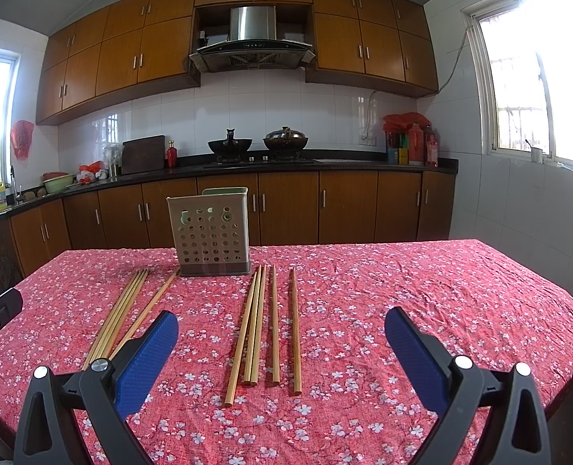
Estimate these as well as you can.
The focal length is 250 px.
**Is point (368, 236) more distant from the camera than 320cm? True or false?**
false

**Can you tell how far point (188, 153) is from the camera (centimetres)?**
192.1

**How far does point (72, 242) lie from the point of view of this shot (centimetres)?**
143.3

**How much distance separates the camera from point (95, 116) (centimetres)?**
167.0

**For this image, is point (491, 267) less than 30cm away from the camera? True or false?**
false

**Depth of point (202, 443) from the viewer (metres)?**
0.137

